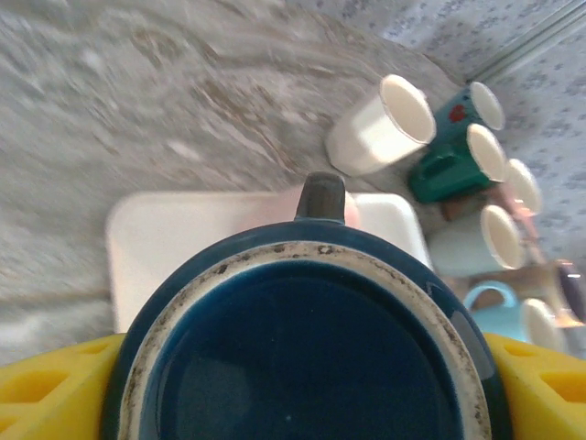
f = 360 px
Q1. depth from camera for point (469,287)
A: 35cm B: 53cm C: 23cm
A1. B

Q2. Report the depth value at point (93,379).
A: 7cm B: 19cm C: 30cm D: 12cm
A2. A

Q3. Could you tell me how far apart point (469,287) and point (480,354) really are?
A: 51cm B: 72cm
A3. A

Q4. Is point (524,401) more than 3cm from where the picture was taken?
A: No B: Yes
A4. B

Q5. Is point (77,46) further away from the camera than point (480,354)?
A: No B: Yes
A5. B

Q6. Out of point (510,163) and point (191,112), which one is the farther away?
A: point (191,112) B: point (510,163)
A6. B

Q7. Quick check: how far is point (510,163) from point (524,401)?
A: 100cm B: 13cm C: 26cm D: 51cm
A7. D

